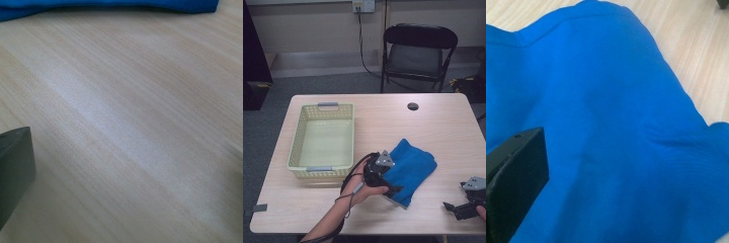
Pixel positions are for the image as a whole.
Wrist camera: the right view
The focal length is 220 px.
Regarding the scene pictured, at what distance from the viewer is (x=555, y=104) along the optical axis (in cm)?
15.9

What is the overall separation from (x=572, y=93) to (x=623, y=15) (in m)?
0.095

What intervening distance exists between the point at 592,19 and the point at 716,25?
13.6 cm

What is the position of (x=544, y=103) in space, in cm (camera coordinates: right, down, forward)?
(-4.5, -1.3, 16.3)

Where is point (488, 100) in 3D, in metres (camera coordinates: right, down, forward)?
(-0.082, -0.014, 0.157)

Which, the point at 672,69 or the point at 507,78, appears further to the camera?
the point at 672,69

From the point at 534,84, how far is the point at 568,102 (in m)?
0.035

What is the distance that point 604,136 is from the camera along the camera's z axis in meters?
0.143

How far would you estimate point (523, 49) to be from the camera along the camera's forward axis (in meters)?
0.191

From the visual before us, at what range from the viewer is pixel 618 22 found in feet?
0.626

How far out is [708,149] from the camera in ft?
0.428

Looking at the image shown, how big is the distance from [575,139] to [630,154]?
3.6 cm

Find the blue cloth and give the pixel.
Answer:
[602, 115]

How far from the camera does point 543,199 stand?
0.129m

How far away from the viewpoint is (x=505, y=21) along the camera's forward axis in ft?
0.740

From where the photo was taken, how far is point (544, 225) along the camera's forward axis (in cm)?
12.1

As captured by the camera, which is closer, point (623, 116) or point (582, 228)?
point (582, 228)

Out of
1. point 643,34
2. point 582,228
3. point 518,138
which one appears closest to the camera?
point 518,138
